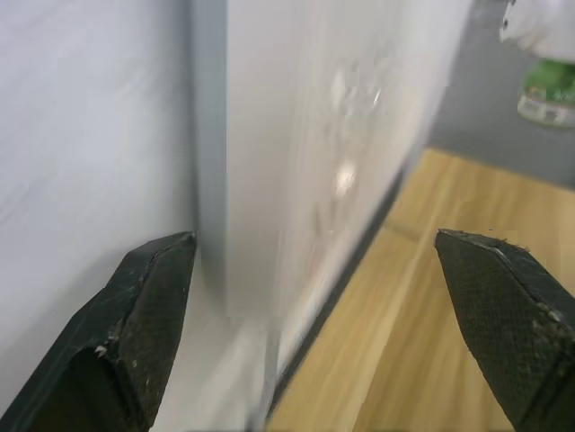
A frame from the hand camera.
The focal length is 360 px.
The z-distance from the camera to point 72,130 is 69 millimetres.
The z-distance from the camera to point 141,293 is 66 millimetres.
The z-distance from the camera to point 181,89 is 83 millimetres.
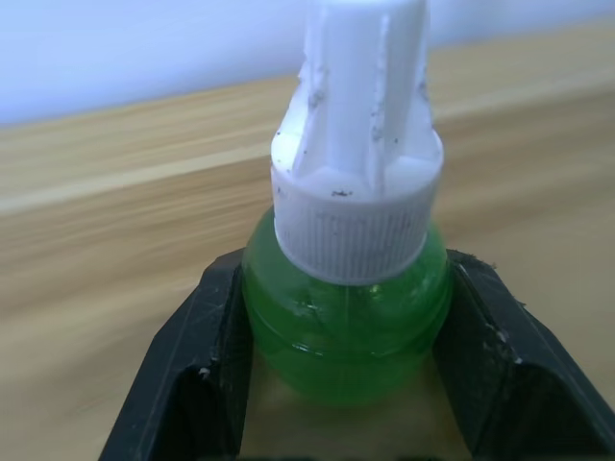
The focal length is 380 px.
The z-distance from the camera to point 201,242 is 116 millimetres.
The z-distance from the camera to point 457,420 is 71 millimetres.
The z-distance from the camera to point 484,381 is 64 millimetres.
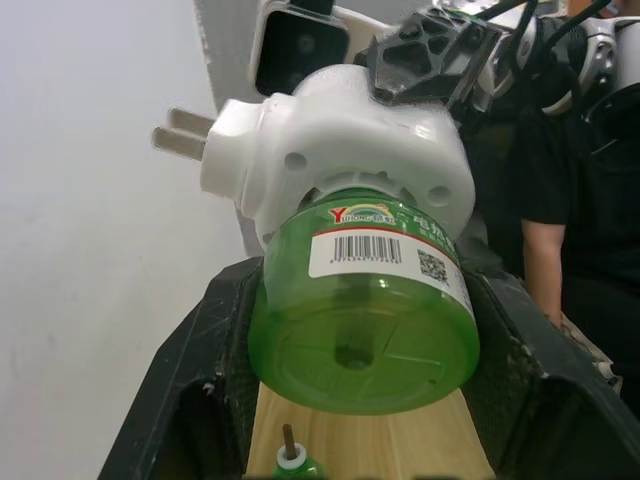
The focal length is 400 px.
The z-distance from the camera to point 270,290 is 71 millimetres.
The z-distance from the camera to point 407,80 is 102 millimetres.
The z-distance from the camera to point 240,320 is 72 millimetres.
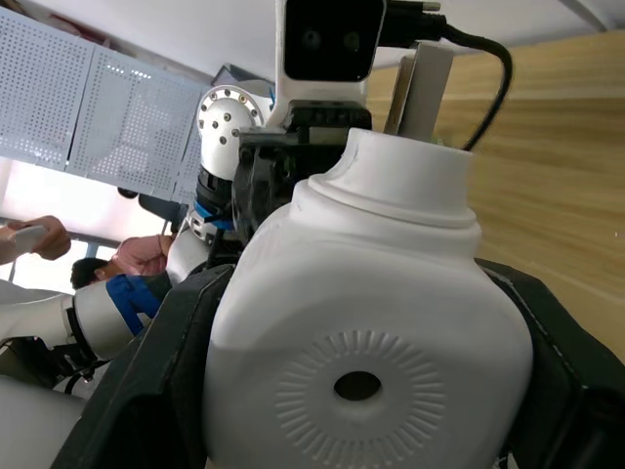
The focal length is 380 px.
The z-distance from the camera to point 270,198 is 169 millimetres.
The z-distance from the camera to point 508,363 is 64 millimetres.
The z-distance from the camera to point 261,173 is 170 millimetres.
